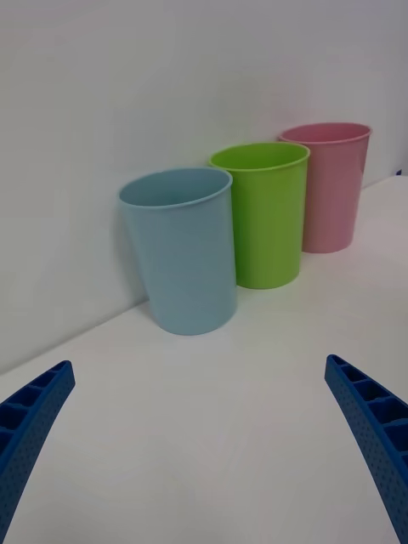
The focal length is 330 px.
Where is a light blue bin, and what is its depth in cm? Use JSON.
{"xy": [182, 236], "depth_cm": 43.9}
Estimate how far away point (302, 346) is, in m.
0.492
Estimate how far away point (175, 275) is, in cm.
47.6
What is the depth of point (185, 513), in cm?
33.0
